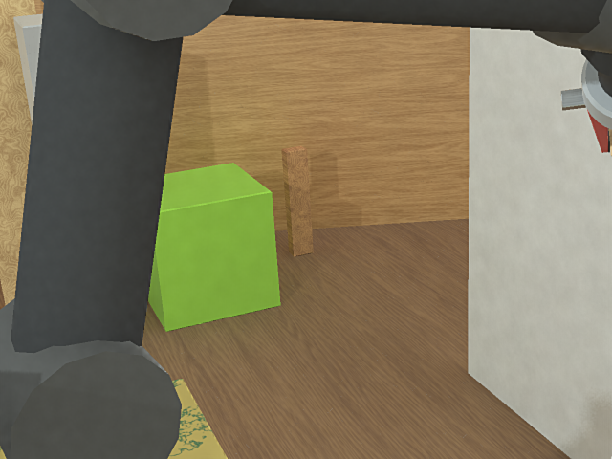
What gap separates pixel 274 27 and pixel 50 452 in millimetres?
2863

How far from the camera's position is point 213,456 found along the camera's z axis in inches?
28.77

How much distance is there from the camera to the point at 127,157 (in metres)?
0.492

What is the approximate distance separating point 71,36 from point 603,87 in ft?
1.286

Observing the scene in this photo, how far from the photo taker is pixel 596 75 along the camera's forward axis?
2.188ft

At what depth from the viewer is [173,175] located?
9.635ft

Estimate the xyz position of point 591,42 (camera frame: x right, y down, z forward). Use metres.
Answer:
(0.178, -0.117, 0.549)

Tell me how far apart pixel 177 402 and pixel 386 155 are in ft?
9.602

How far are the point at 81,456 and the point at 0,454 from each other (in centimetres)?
28.3

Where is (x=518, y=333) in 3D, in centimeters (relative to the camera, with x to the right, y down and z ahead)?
(50.9, 24.8, 210.3)

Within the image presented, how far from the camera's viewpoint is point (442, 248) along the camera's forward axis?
10.603 ft

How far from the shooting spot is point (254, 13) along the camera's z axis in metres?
0.506

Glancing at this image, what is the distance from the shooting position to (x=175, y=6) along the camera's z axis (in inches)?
18.28

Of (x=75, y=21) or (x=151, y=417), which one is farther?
(x=151, y=417)

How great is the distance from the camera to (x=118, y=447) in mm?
520

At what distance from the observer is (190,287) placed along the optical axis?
270.8 cm

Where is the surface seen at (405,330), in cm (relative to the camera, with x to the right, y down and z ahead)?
(30.0, 30.3, 264.0)

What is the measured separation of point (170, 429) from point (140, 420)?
22 mm

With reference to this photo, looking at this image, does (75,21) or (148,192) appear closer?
(75,21)

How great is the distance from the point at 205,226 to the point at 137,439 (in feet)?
7.061
